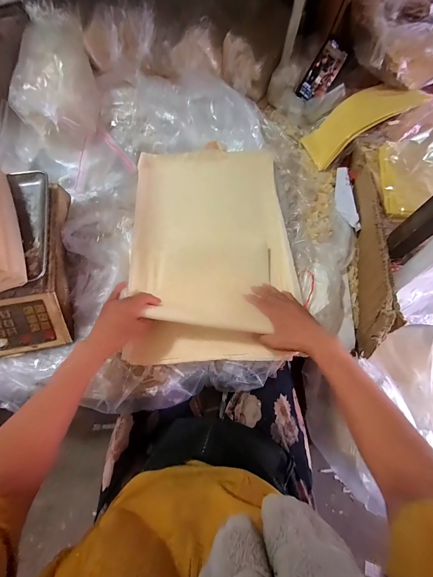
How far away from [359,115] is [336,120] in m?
0.05

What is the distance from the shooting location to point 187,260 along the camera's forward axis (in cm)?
53.8

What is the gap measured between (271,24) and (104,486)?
1.14 m

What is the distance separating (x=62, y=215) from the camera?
0.50 metres

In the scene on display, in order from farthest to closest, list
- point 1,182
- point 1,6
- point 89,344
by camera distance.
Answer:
point 1,6 → point 1,182 → point 89,344

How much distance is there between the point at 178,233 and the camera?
0.56 meters

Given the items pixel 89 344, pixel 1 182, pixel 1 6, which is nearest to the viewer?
pixel 89 344

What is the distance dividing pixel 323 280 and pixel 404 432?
28.6 centimetres

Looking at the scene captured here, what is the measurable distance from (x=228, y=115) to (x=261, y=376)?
62.4 cm

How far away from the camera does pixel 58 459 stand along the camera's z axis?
70.8 centimetres

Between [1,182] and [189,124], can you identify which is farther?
[189,124]

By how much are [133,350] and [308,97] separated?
30.68 inches

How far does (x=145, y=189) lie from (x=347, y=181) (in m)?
0.48

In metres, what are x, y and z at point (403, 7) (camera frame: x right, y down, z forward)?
(0.415, -0.626, 0.568)

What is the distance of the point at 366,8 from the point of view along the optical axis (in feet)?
1.90

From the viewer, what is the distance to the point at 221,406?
48.7 cm

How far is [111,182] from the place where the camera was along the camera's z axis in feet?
1.95

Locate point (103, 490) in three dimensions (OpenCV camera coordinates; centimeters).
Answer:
(-19.8, 35.3, 44.6)

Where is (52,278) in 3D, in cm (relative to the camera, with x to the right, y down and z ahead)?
(-28.2, -1.8, 44.1)

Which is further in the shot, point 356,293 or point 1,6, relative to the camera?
point 1,6

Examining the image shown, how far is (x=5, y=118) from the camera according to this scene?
2.092 ft

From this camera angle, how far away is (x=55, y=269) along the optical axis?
45.0 cm

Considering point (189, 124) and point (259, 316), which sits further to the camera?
point (189, 124)
